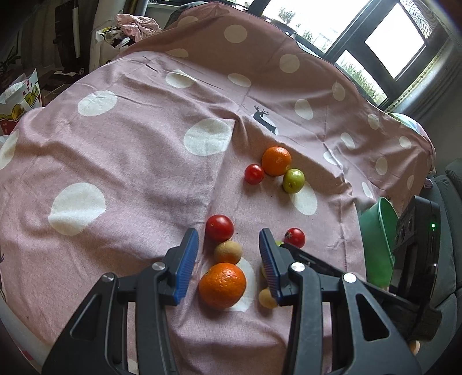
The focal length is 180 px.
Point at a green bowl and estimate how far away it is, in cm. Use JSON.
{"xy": [378, 239], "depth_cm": 20.9}
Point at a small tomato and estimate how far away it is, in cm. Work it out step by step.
Position in the image: (254, 173)
Edges: (248, 183), (259, 165)
Size in the image = √((259 − 248)² + (183 − 165)²) = 21 px
Real size ≈ 2.8 cm
Depth = focal length × real size ÷ size in the image = 180 × 2.8 ÷ 21 = 24.0 cm
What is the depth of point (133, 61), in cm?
27.2
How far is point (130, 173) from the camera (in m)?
0.172
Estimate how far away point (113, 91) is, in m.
0.213
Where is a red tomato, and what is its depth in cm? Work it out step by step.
Position in the image: (219, 227)
Edges: (219, 214), (219, 243)
Size in the image = 243 − 214 = 29 px
Real size ≈ 2.8 cm
Depth = focal length × real size ÷ size in the image = 180 × 2.8 ÷ 29 = 17.4 cm
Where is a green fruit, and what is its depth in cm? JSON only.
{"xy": [293, 180], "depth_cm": 24.4}
